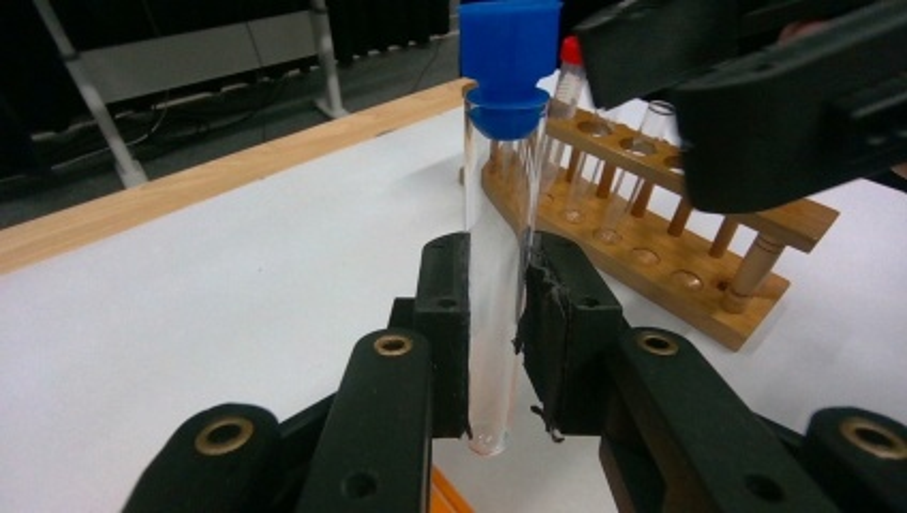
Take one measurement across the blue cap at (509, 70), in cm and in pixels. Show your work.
Real size ≈ 1.2 cm
Edges: (463, 70), (552, 70)
Size in the image = 552 - 463 = 89 px
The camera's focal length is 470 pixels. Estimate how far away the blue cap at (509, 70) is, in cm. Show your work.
Distance from the camera = focal length × real size / size in the image = 470 × 1.2 / 89 = 6.3 cm
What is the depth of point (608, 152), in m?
0.28
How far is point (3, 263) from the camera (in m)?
0.35
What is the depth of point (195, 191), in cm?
42.2
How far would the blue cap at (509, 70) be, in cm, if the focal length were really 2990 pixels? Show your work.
Distance from the camera = focal length × real size / size in the image = 2990 × 1.2 / 89 = 40.3 cm
